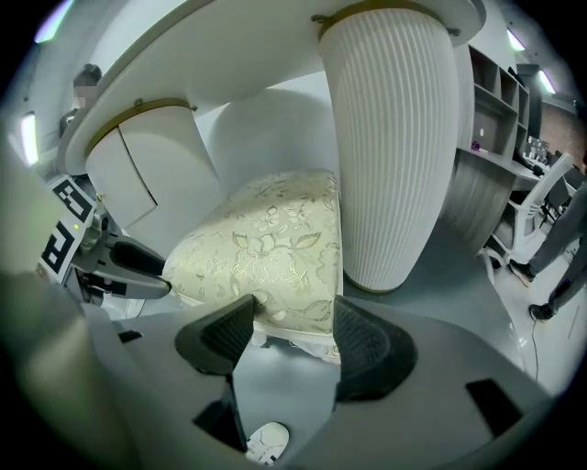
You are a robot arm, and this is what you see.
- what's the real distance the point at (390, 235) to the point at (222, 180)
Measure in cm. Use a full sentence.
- The distance of the point at (390, 235) from the point at (222, 180) is about 80.0cm.
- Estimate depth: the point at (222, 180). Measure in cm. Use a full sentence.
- The estimated depth of the point at (222, 180) from the camera is 68.7cm.
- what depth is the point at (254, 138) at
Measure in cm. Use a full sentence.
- From the lens, the point at (254, 138) is about 55.0cm away.
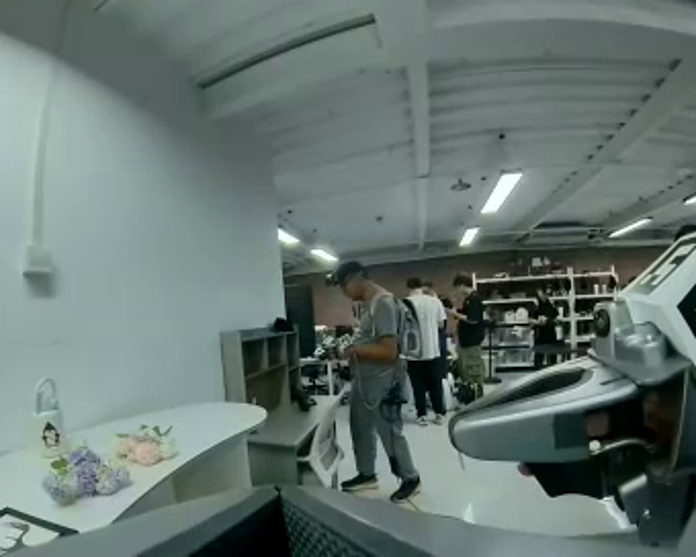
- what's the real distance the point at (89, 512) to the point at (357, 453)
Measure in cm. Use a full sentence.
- The distance of the point at (89, 512) from the point at (357, 453) is about 210.2cm.
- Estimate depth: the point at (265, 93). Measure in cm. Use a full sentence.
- The estimated depth of the point at (265, 93) from the camera is 165.7cm.
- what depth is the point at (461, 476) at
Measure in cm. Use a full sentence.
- From the lens, the point at (461, 476) is about 221.0cm away.
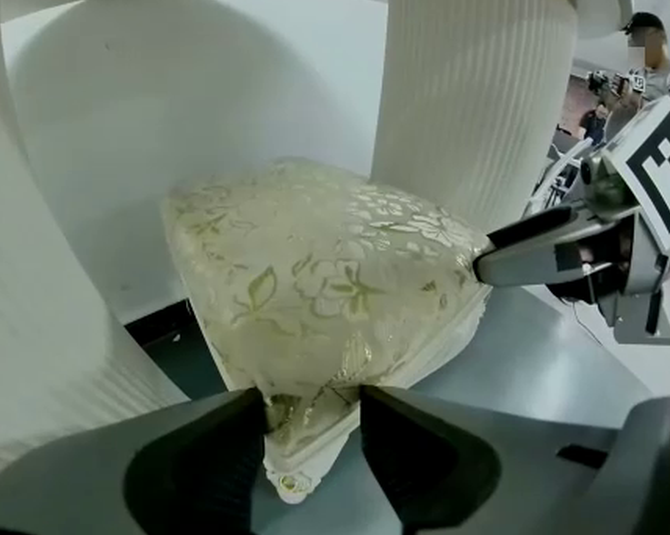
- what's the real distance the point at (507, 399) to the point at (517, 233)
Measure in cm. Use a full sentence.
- The distance of the point at (507, 399) from the point at (517, 233) is about 53.5cm.
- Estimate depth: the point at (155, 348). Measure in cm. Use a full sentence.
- The estimated depth of the point at (155, 348) from the camera is 49.4cm.
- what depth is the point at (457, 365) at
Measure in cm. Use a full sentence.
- From the lens, the point at (457, 365) is about 56.7cm away.
